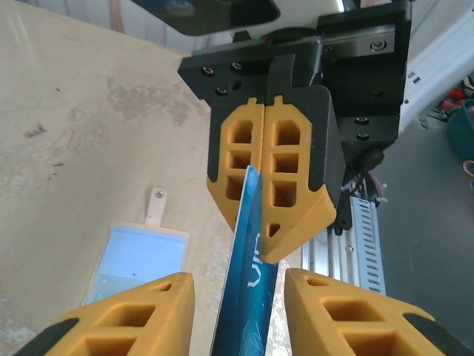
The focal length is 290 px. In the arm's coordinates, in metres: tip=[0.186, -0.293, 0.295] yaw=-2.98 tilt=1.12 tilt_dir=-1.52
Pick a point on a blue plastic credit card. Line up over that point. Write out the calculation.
Blue plastic credit card: pixel (251, 293)
Where the gripper would land: (235, 283)
Offset right in the image ≈ 0.010 m
Offset up in the image ≈ 0.001 m
Image right, in the arm's axes = (cos(yaw), sin(yaw)) = (cos(-2.98), sin(-2.98)) = (-0.987, -0.161)
Image up, in the arm's axes = (-sin(yaw), cos(yaw)) = (0.161, -0.987)
Move = offset right · image right + offset up · image up = 0.010 · (-0.987, -0.161) + 0.001 · (0.161, -0.987) = (-0.010, -0.003) m
Target = tip + move = (0.186, -0.293) + (-0.010, -0.003) = (0.176, -0.296) m
Length of the move = √((-0.010)² + (-0.003)²) = 0.010 m
Lined up before moving (within 0.02 m)? 0.010 < 0.02, so yes
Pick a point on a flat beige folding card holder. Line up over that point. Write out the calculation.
Flat beige folding card holder: pixel (141, 256)
Where the gripper would land: (235, 283)
Offset right in the image ≈ -0.063 m
Offset up in the image ≈ 0.110 m
Image right, in the arm's axes = (cos(yaw), sin(yaw)) = (cos(-2.98), sin(-2.98)) = (-0.987, -0.161)
Image up, in the arm's axes = (-sin(yaw), cos(yaw)) = (0.161, -0.987)
Move = offset right · image right + offset up · image up = -0.063 · (-0.987, -0.161) + 0.110 · (0.161, -0.987) = (0.080, -0.098) m
Target = tip + move = (0.186, -0.293) + (0.080, -0.098) = (0.266, -0.391) m
Length of the move = √(0.080² + (-0.098)²) = 0.127 m
Lined up before moving (within 0.02 m)? 0.127 ≥ 0.02, so no
